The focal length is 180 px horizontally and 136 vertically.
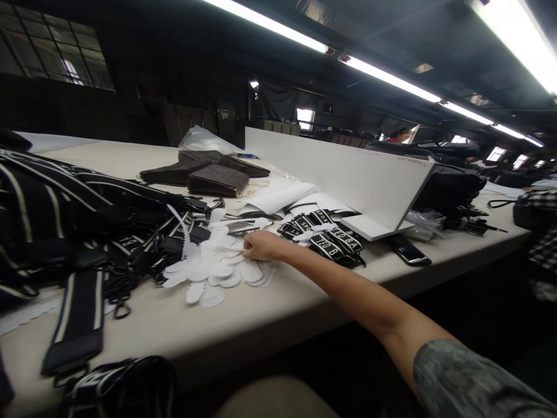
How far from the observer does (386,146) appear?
1.230 metres

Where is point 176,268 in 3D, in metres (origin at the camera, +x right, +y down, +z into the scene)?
(-0.173, 0.141, 0.384)

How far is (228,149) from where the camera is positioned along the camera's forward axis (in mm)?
1612

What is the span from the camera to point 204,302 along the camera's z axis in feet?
1.066

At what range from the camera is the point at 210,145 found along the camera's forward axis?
5.102 feet

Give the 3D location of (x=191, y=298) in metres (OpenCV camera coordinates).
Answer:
(-0.128, 0.183, 0.328)

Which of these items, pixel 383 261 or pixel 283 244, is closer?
pixel 283 244

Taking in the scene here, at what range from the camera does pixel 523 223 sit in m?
0.674

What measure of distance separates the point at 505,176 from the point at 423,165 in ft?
12.568

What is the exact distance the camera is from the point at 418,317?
0.188 meters

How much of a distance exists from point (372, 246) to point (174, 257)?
1.485ft

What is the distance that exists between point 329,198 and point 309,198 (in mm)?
70

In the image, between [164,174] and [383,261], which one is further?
[164,174]

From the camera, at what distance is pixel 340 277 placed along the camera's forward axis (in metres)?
0.267

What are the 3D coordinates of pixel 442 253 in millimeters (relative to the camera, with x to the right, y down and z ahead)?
(477, 178, 433)

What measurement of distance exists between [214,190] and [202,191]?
4.5 centimetres

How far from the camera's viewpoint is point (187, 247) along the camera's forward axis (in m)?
0.420

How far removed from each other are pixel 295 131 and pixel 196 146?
3615 mm

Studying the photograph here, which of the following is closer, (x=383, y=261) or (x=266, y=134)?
(x=383, y=261)

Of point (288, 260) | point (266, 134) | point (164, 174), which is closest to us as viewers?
point (288, 260)

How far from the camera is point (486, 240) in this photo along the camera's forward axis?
1.694ft

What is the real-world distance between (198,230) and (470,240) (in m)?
0.878

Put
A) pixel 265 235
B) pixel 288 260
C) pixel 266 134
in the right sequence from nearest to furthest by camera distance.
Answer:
1. pixel 288 260
2. pixel 265 235
3. pixel 266 134
